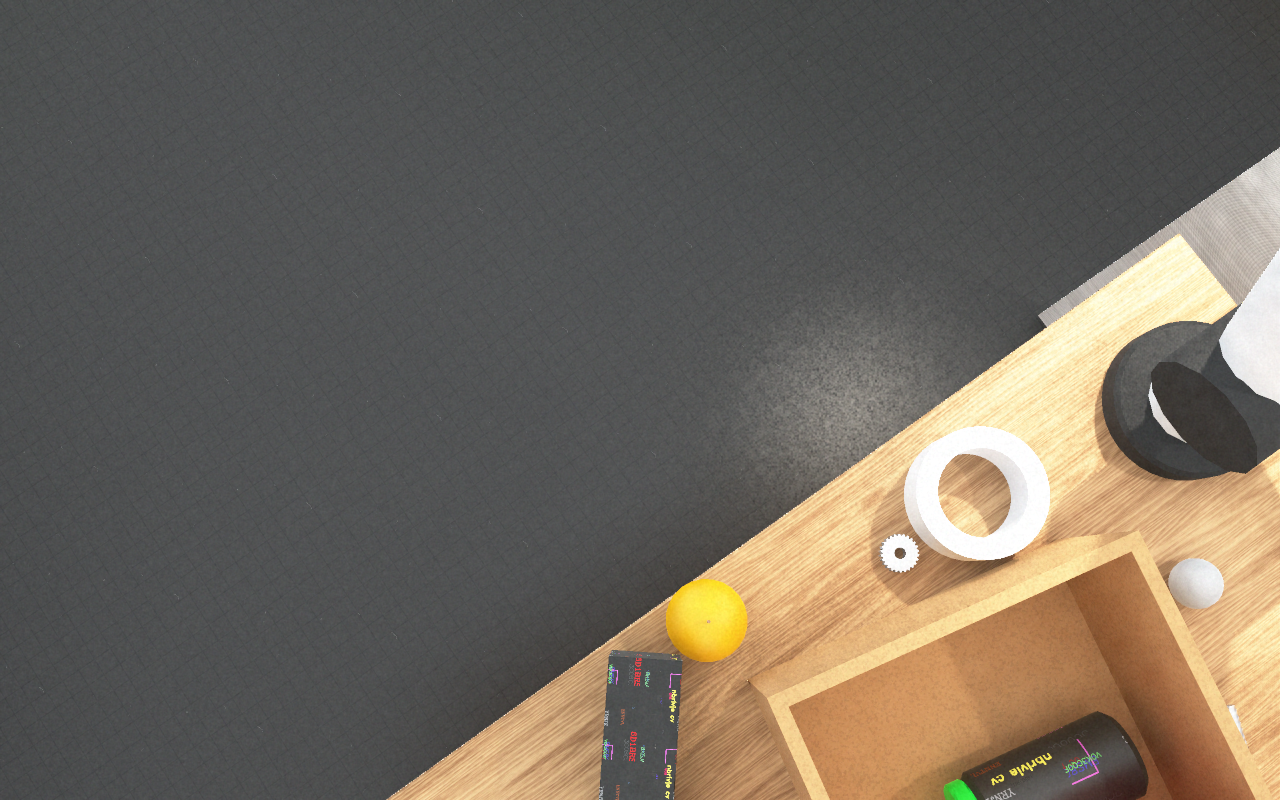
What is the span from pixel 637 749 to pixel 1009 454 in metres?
0.40

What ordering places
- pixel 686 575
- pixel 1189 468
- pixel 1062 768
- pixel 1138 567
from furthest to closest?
1. pixel 686 575
2. pixel 1189 468
3. pixel 1062 768
4. pixel 1138 567

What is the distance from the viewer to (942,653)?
40.03 inches

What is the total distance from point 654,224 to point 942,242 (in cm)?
43.7

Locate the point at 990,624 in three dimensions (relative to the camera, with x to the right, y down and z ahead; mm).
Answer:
(303, 194, 1020)

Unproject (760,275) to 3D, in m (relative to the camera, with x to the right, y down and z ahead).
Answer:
(0.182, -0.188, 1.782)

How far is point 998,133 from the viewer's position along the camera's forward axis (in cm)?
181.4

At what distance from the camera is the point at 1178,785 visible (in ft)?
3.18

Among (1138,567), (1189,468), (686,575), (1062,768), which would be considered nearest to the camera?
(1138,567)

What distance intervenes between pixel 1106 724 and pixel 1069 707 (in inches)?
2.31

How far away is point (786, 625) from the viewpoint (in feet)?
3.36

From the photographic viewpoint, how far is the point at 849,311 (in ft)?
5.81

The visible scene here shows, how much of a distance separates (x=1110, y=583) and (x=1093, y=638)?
11.0cm

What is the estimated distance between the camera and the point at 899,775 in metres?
1.00

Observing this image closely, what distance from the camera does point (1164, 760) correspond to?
3.206ft

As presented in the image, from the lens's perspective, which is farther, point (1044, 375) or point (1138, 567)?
point (1044, 375)

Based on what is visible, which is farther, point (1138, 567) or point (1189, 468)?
point (1189, 468)

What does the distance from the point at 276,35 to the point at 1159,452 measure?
1451mm

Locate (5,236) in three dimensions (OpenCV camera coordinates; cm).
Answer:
(-96.8, -24.9, 179.9)

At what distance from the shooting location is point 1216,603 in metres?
1.02

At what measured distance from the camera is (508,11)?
185.0 cm

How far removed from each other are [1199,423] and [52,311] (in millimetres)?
1586

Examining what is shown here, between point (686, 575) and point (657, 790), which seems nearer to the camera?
point (657, 790)
